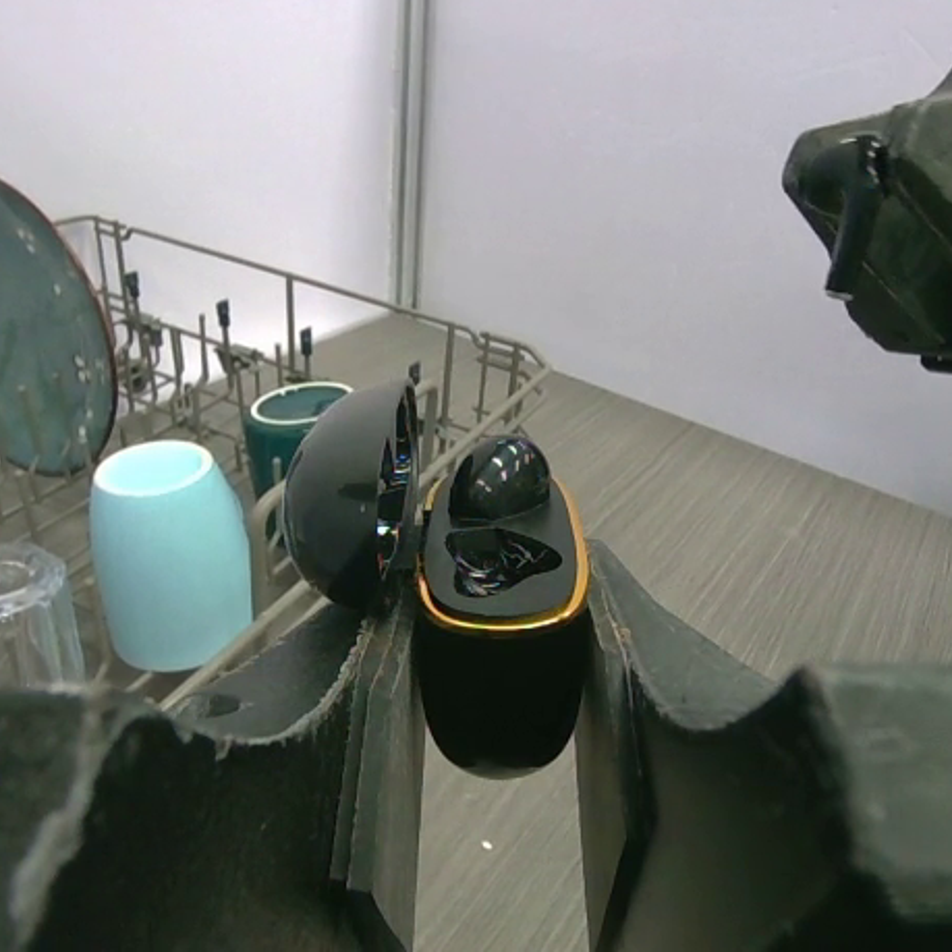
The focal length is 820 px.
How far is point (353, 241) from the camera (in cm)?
95.7
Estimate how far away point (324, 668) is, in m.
0.083
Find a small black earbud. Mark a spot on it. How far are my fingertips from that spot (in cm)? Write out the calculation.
Where the fingertips would meet: pixel (500, 558), depth ≈ 14.9 cm
Small black earbud: pixel (500, 484), depth ≈ 12.1 cm
Ahead = object depth − fingertip depth = 12.1 − 14.9 = -2.8 cm
Right of the fingertips ≈ 0.1 cm
Down from the fingertips ≈ -1.4 cm
Straight-line distance = √(ahead² + right² + down²) = √((-2.8)² + 0.1² + (-1.4)²) = 3.1 cm
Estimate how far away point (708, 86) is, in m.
0.746
